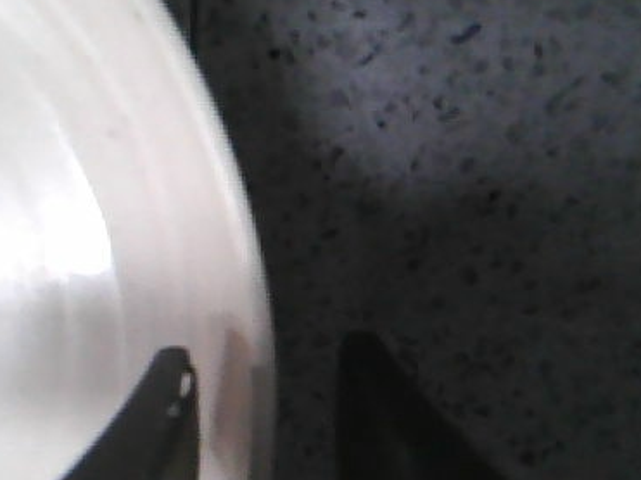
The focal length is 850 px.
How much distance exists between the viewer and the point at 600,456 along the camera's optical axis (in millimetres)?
140

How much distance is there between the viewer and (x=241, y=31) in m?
0.133

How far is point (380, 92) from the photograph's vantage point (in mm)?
132

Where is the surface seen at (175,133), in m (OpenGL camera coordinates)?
(-0.021, 0.015, -0.119)

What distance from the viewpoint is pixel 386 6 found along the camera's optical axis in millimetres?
130

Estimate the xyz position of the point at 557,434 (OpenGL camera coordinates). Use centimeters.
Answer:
(3.7, -3.0, -14.0)

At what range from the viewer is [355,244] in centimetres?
13.7

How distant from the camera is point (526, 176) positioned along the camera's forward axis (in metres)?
0.133

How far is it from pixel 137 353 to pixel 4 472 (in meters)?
0.032

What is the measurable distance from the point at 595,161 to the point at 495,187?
15 mm

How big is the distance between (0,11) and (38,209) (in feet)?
0.106

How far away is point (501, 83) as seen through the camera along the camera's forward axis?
0.130 metres

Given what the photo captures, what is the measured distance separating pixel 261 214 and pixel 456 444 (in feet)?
0.193

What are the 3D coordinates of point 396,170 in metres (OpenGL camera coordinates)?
(0.012, 0.011, -0.134)

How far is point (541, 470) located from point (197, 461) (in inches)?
2.84

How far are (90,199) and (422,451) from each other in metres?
0.073

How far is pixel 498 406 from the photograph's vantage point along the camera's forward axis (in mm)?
140

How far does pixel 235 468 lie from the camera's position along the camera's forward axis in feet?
0.397
